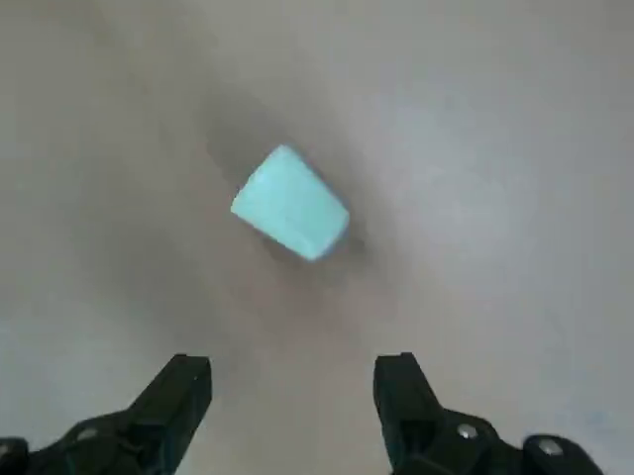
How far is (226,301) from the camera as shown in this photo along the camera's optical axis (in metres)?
0.399

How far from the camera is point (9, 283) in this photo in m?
0.441

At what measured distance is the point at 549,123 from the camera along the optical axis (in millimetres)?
324

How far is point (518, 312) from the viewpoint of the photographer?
0.354m

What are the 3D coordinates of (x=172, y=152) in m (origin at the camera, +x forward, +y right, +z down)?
(0.381, -0.147, -0.089)

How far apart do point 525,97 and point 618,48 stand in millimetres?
75

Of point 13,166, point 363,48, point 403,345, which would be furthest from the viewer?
point 13,166

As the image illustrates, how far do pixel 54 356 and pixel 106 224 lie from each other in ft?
0.597

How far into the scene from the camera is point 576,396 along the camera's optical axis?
0.359 meters

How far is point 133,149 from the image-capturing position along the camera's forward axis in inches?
15.25

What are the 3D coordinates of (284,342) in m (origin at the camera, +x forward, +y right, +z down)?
(0.397, -0.036, 0.105)

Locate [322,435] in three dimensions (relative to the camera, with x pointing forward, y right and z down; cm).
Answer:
(40.8, 0.3, 20.8)

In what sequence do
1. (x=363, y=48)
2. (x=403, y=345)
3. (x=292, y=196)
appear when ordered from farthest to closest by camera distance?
(x=403, y=345) → (x=363, y=48) → (x=292, y=196)

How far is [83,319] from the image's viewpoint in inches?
17.03

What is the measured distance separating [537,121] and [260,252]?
277 millimetres

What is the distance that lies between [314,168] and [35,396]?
17.35 inches

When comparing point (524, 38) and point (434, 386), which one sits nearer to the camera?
point (524, 38)

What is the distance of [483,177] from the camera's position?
1.114 ft

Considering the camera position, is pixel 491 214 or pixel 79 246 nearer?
pixel 491 214

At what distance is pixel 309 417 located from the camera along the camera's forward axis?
16.02 inches

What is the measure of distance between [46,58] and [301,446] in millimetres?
485

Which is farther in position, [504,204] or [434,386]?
[434,386]

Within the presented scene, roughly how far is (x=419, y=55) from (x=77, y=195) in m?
0.371
